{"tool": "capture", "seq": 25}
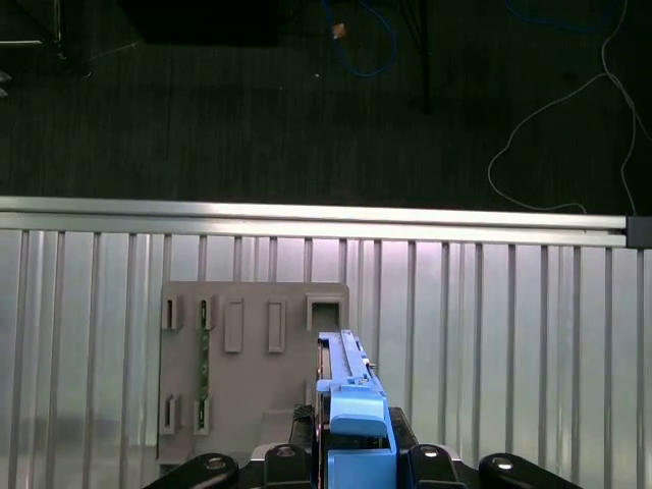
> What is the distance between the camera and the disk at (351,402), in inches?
The depth is 4.8 in.
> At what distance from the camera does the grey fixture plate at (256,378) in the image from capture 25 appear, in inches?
17.3 in or so.
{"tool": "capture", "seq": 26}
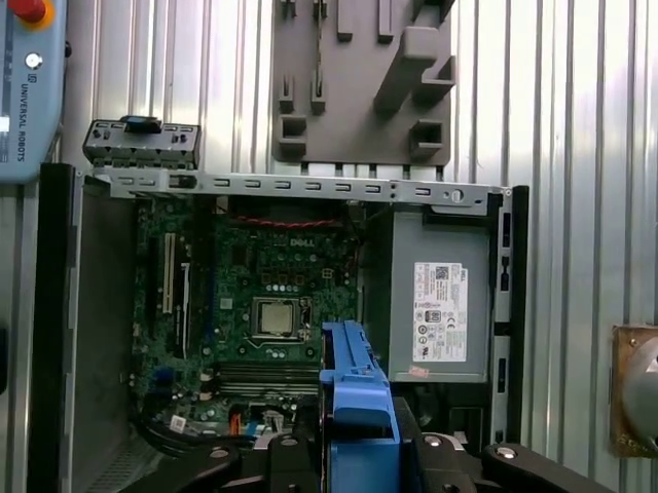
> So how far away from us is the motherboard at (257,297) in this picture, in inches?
About 17.4 in.
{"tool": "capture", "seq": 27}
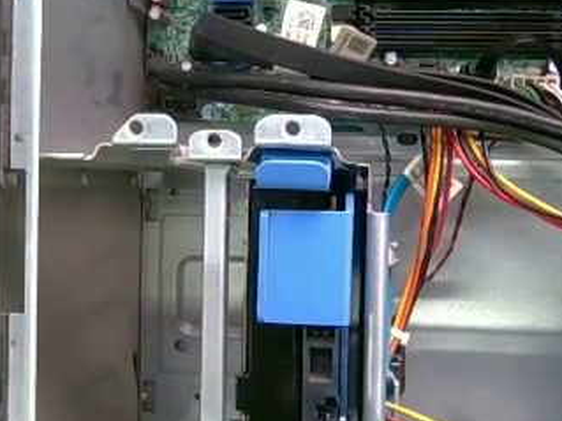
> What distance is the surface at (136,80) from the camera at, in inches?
Maybe 11.7 in.
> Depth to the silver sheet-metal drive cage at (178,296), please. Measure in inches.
I'd estimate 12.6 in.
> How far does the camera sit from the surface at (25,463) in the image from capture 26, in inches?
I'd estimate 17.7 in.
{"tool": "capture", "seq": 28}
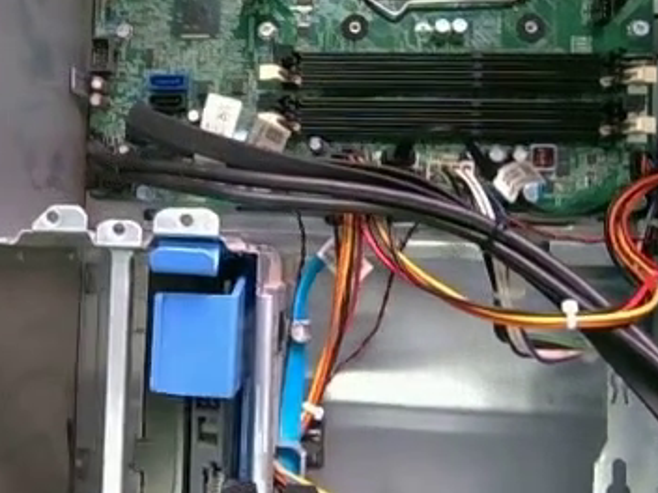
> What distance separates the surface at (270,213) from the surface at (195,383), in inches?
I'd say 6.3 in.
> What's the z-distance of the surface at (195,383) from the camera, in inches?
Maybe 7.3 in.
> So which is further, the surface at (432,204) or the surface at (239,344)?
the surface at (432,204)
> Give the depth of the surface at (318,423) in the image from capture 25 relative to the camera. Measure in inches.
It's about 5.1 in away.
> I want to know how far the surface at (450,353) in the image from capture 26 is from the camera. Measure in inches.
Around 12.5 in.
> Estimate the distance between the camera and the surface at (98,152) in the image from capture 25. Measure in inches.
Close to 49.5 in.
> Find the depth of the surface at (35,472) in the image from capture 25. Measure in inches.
Roughly 17.3 in.
